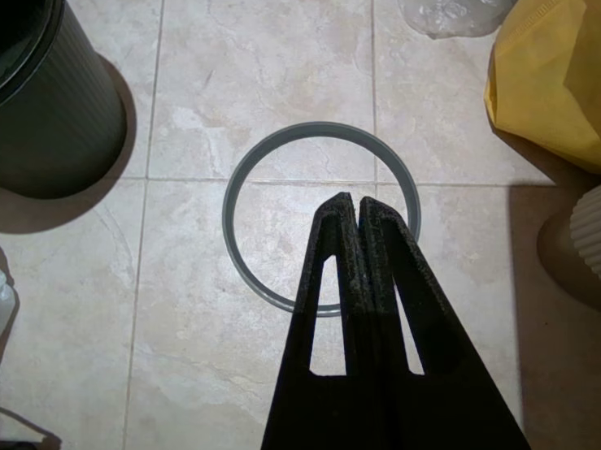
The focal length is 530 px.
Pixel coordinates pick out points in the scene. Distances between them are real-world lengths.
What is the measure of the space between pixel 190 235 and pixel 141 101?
0.652ft

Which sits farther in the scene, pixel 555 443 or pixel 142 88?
pixel 142 88

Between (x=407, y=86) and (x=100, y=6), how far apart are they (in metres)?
0.448

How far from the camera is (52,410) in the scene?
624 millimetres

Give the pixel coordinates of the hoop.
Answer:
(228, 219)

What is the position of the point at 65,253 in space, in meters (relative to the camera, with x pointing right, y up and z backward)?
(-0.298, -0.037, -0.669)

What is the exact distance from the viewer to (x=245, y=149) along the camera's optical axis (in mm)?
697

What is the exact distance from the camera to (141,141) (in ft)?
2.304

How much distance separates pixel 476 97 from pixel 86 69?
491mm

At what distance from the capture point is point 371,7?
74.0cm

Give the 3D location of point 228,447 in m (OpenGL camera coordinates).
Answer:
(-0.085, -0.263, -0.612)

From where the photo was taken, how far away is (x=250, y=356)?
2.087 feet

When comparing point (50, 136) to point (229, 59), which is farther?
point (229, 59)

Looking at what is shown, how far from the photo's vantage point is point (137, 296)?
2.149 feet

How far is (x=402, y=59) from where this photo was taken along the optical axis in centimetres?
72.3

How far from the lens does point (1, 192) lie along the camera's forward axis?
68.7 centimetres

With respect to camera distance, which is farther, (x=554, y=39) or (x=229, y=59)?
(x=229, y=59)

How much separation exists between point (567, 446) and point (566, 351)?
0.371 feet
